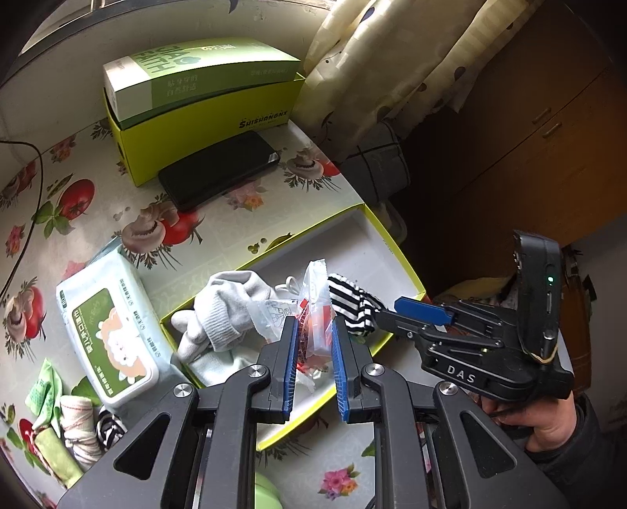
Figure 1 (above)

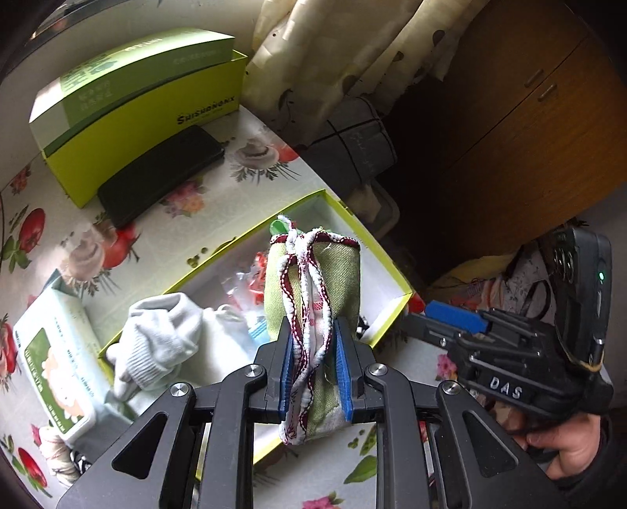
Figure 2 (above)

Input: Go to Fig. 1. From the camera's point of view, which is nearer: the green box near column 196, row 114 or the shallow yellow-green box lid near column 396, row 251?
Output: The green box.
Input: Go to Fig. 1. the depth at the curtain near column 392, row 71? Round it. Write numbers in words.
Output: Thirty-one centimetres.
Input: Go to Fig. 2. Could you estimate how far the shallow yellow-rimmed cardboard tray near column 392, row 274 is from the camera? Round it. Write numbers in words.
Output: Twenty-six centimetres.
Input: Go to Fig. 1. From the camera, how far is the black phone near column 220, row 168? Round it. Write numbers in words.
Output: Twenty-eight centimetres.
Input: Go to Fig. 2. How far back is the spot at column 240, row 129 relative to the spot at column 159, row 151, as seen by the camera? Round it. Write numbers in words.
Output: Six centimetres.
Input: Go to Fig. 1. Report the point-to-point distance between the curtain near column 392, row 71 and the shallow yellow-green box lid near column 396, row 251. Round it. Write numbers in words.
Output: Thirty-three centimetres.
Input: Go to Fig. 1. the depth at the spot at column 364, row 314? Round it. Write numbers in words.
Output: Twenty-four centimetres.
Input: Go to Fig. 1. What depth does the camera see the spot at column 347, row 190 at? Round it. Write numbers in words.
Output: Thirty-six centimetres.
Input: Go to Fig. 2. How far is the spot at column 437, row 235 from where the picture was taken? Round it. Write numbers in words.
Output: Ninety-two centimetres.
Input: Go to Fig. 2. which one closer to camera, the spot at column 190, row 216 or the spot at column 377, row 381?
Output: The spot at column 377, row 381.
